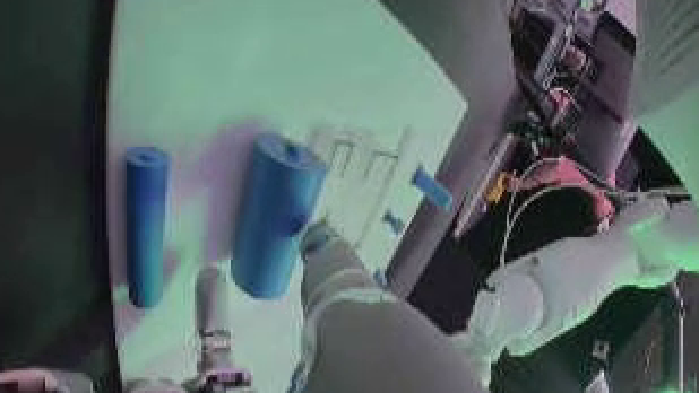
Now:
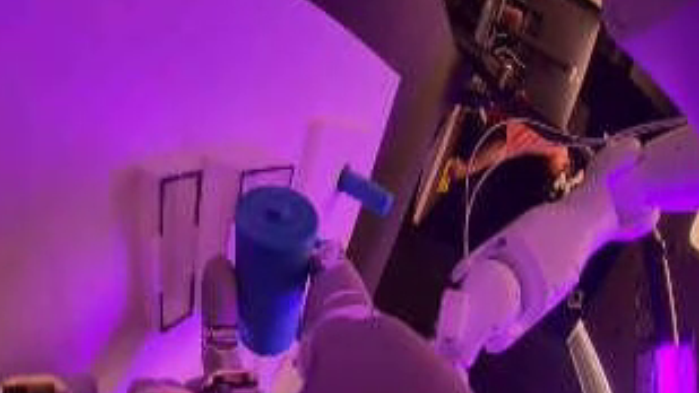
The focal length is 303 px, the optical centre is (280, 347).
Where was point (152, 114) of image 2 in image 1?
[330, 95]
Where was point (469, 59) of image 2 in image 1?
[526, 96]
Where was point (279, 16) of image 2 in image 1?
[402, 51]
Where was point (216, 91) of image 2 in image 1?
[361, 92]
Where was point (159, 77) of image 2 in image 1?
[339, 74]
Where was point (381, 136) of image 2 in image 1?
[445, 148]
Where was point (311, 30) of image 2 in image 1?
[417, 63]
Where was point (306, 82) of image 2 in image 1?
[407, 98]
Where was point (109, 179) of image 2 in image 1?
[301, 125]
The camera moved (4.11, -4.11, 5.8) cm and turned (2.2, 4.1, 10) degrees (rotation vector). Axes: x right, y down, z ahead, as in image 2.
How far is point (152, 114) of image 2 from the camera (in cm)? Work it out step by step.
In image 1: (330, 95)
Lens distortion: too large to triangulate
Estimated depth ≈ 8.5 cm
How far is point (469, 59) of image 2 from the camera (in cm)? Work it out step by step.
In image 1: (526, 96)
Lens distortion: too large to triangulate
Estimated depth ≈ 40.2 cm
